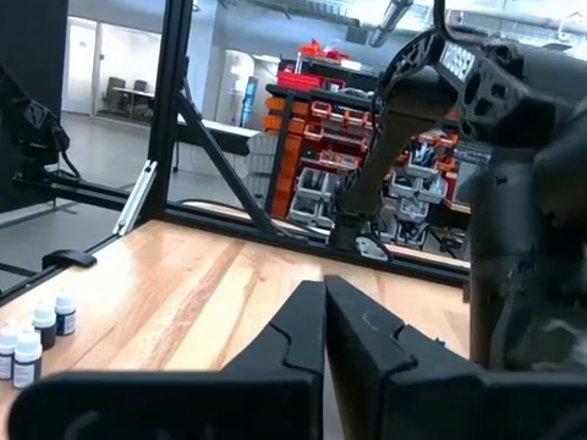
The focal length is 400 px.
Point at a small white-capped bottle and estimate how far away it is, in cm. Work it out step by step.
Location: (9, 331)
Opposite edges: (1, 379), (9, 320)
Apparent span = √((9 - 1)² + (379 - 320)²) = 60 px
Actual span ≈ 4.8 cm
Depth = focal length · actual span / apparent span = 400 · 4.8 / 60 = 32.0 cm
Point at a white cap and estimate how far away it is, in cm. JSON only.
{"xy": [44, 317], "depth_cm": 34.1}
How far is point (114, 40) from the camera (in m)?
4.126
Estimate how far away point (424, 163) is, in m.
2.181
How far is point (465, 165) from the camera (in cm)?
221.0
